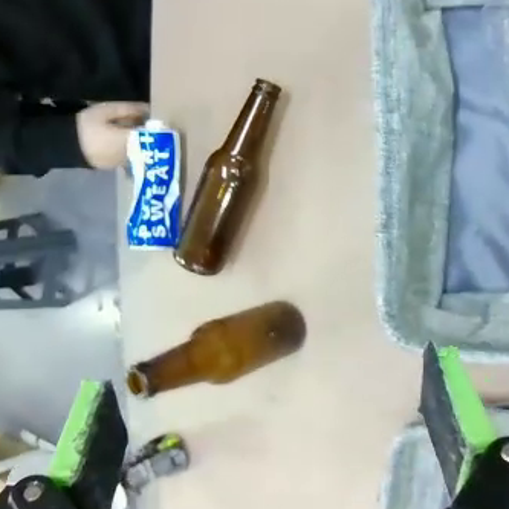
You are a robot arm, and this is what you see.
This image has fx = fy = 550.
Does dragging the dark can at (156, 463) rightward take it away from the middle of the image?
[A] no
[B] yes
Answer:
[A]
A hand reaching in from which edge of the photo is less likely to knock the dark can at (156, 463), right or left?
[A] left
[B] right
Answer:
[B]
